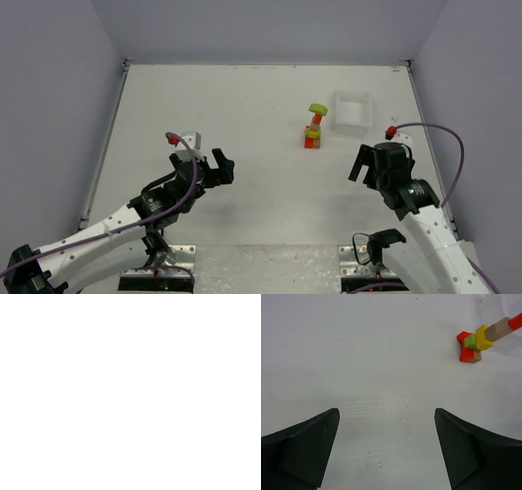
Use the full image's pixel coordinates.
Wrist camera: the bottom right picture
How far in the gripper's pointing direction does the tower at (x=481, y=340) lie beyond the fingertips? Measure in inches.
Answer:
10.1
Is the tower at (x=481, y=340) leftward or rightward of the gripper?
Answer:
right
